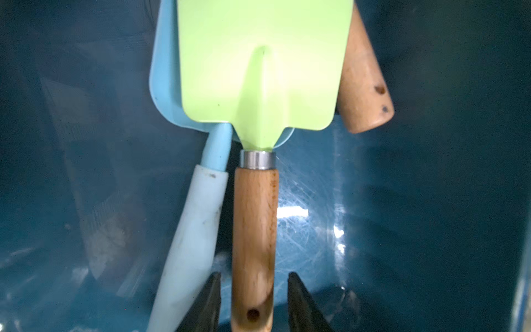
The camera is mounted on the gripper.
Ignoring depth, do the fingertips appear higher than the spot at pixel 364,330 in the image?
yes

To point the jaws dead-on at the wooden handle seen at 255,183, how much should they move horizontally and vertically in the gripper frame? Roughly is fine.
1 mm to the left / 41 mm up

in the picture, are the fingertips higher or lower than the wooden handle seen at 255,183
lower

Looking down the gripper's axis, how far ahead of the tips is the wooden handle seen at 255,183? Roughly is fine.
10 mm

